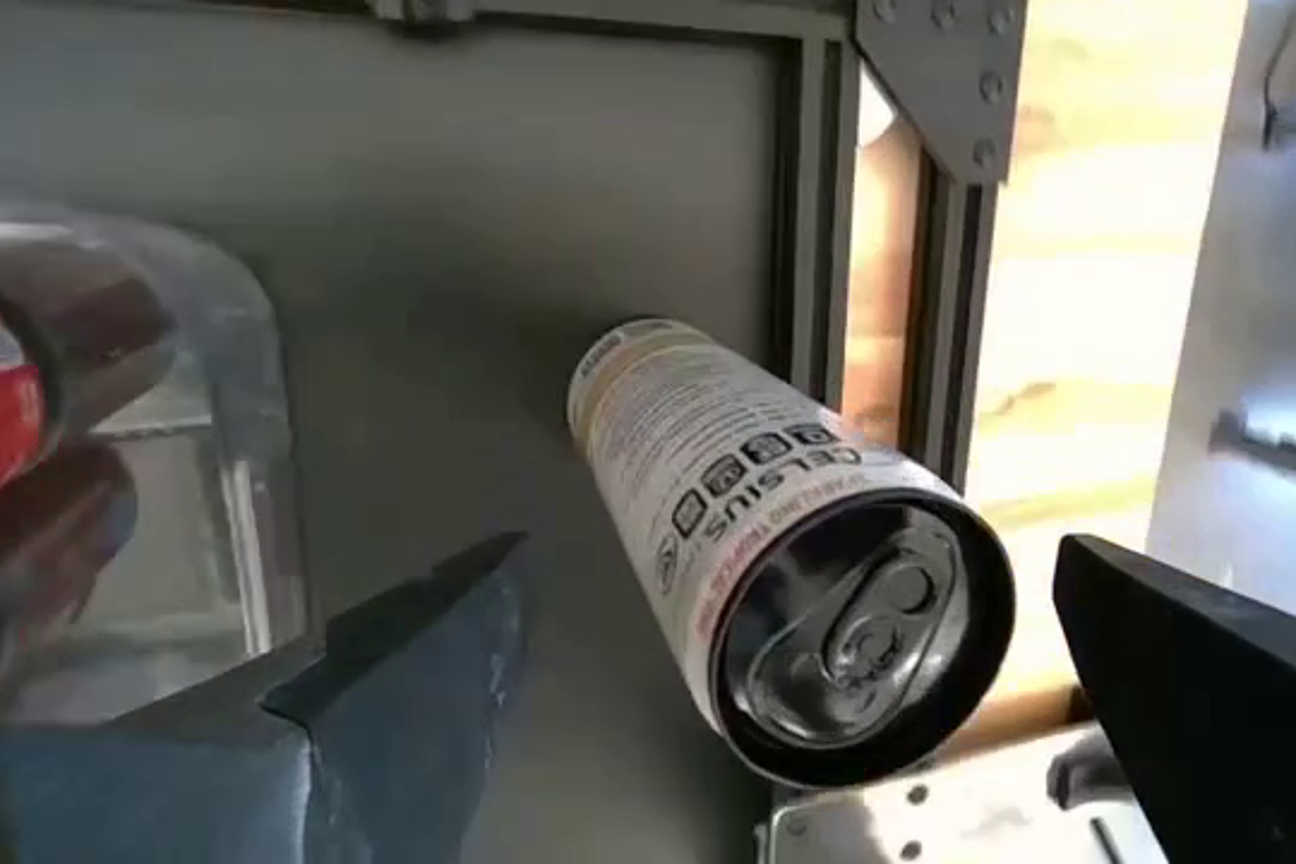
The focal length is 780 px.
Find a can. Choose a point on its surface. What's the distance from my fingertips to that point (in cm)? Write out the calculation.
Where the fingertips would meet: pixel (799, 572), depth ≈ 10.9 cm
Can: pixel (819, 565), depth ≈ 12.2 cm
Forward = object depth - fingertip depth = 12.2 - 10.9 = 1.3 cm
Right of the fingertips ≈ 0.4 cm
Down from the fingertips ≈ 0.1 cm
Total distance = √(forward² + right² + down²) = √(1.3² + 0.4² + 0.1²) = 1.4 cm
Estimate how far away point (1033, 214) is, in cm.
28.8
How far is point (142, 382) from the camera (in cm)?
21.5
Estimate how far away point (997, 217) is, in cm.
28.4
